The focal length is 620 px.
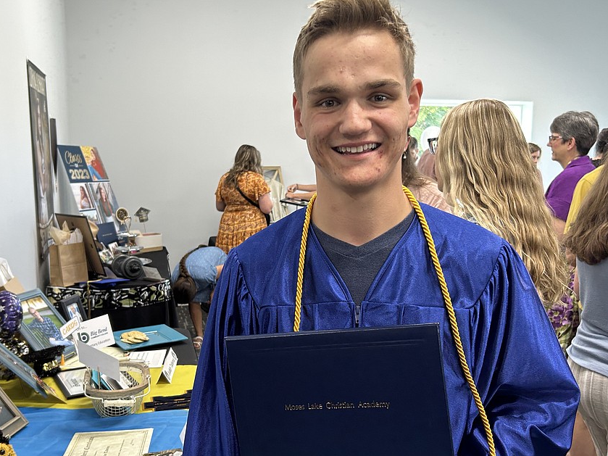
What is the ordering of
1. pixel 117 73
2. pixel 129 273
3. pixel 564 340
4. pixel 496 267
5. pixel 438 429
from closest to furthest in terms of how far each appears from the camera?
pixel 438 429 → pixel 496 267 → pixel 564 340 → pixel 129 273 → pixel 117 73

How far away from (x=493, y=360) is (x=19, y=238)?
2850mm

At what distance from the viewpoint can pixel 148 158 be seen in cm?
675

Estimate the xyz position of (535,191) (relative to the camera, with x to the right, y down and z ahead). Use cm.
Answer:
(73, -12, 199)

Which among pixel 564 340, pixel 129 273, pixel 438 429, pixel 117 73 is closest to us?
pixel 438 429

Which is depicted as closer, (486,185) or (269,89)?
(486,185)

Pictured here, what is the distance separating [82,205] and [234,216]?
4.61ft

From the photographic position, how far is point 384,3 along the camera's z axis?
0.97 m

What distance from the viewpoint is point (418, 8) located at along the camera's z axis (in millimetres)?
7514

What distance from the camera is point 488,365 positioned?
100cm

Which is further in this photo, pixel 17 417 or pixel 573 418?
pixel 17 417

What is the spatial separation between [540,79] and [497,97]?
0.74 meters

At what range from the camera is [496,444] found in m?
0.96

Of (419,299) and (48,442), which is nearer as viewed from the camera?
(419,299)

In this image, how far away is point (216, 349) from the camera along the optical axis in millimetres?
1050

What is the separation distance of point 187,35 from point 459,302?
20.8 ft

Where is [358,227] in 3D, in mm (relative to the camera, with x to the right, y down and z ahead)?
(89, -1, 1021)

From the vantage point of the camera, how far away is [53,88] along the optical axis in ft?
17.2

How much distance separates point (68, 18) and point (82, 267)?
370 cm

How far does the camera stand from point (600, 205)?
202cm

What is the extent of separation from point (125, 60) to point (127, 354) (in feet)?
16.0

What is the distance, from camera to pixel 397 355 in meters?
0.84

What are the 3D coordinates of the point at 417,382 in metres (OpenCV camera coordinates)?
(0.15, 0.21, 0.84)
